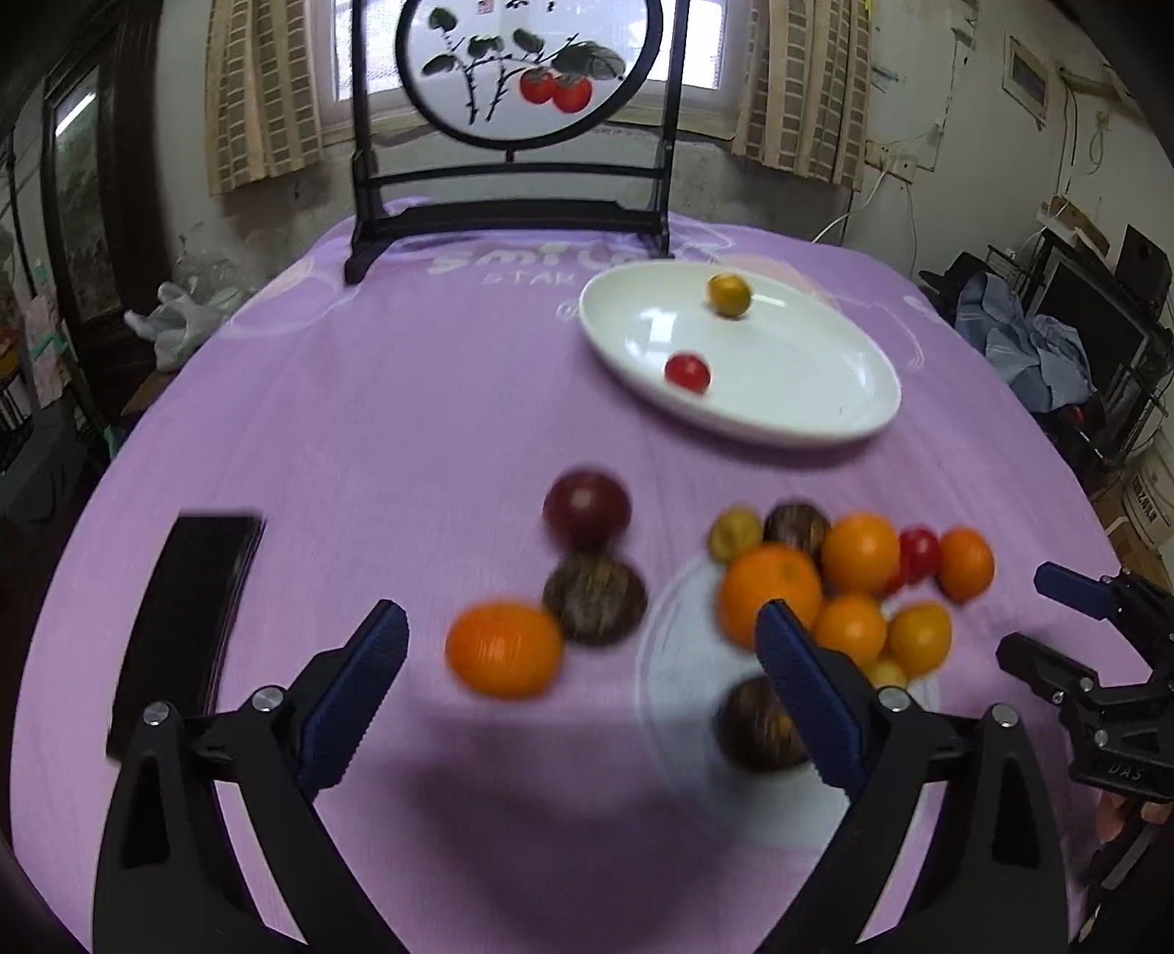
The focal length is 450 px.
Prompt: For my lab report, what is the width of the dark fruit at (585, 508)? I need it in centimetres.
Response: 3.5

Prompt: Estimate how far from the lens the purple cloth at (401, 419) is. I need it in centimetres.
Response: 25.9

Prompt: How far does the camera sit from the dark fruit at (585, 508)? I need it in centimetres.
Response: 18.6

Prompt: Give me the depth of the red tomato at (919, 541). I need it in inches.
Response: 7.4

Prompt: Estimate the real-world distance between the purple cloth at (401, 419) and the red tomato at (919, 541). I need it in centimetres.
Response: 30.4

